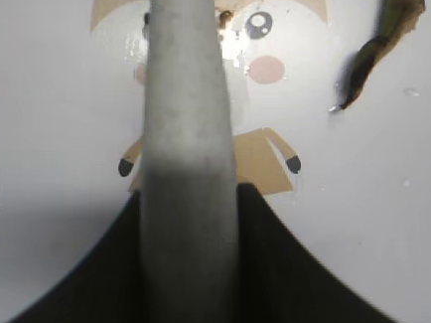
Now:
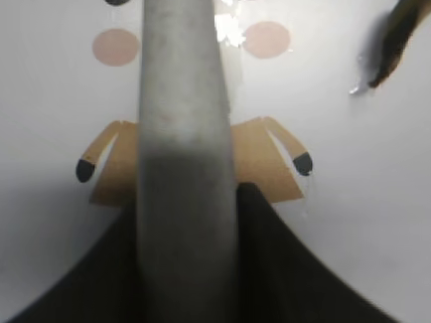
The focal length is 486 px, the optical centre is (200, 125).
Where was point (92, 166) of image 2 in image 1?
[131, 164]
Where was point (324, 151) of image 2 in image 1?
[309, 155]
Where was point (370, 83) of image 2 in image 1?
[341, 106]
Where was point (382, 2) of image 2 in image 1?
[352, 45]
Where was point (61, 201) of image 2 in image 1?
[106, 191]
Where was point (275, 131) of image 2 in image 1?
[272, 139]
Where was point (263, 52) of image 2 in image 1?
[264, 79]
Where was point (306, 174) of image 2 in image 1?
[295, 172]
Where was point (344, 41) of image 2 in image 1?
[324, 72]
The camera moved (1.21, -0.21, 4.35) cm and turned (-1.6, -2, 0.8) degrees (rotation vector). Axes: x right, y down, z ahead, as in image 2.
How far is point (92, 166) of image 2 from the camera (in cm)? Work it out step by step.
Match in image 1: (131, 164)
Lens distortion: small
Corrected for the turn = (131, 164) rotated by (1.6, 2, -0.8) degrees = (149, 151)
Parallax in x = 149 - 92 = 57 px
Pixels from centre = 149 - 200 = -51 px
Depth = (focal length * move right - pixels from centre * move ahead) / parallax = (486 * 1.21 - (-51) * 4.35) / 57 = (588.06 - (-221.85)) / 57 = 809.91 / 57 = 14.2 cm
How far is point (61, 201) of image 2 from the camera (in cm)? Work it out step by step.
Match in image 1: (106, 191)
Lens distortion: small
Corrected for the turn = (106, 191) rotated by (1.6, 2, -0.8) degrees = (125, 178)
Parallax in x = 125 - 61 = 64 px
Pixels from centre = 125 - 200 = -75 px
Depth = (focal length * move right - pixels from centre * move ahead) / parallax = (486 * 1.21 - (-75) * 4.35) / 64 = (588.06 - (-326.25)) / 64 = 914.31 / 64 = 14.3 cm
